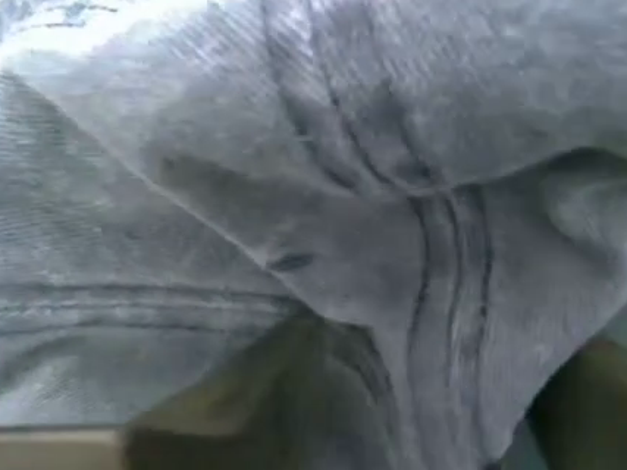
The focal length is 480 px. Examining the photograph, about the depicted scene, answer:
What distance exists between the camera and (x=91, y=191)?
97 mm

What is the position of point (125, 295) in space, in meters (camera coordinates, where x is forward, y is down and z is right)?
(0.104, 0.013, -0.039)

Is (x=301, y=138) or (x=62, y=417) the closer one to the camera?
(x=301, y=138)

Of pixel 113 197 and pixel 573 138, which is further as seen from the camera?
pixel 113 197

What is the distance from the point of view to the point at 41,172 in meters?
0.095

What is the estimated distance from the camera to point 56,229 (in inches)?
3.96

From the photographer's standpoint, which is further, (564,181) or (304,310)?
(304,310)

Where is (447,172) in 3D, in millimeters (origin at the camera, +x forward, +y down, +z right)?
(76, -10, 22)

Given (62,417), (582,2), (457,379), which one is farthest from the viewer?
(62,417)

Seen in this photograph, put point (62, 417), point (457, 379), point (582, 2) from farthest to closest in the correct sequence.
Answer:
point (62, 417)
point (457, 379)
point (582, 2)

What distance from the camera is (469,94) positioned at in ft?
0.228

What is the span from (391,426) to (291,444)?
0.023m

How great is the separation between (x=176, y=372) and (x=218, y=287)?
2.2 cm

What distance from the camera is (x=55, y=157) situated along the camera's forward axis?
94 mm

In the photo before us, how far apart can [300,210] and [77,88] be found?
42mm

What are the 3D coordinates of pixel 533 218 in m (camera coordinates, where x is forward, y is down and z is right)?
(0.080, -0.003, 0.039)

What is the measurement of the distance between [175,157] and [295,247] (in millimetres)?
26

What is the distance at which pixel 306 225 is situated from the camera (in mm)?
87

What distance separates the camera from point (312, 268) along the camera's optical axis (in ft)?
0.290

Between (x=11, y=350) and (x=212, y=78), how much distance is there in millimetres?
75

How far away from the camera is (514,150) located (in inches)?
2.89

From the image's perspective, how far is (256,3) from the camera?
0.073m

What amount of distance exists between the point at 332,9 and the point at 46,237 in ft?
0.238
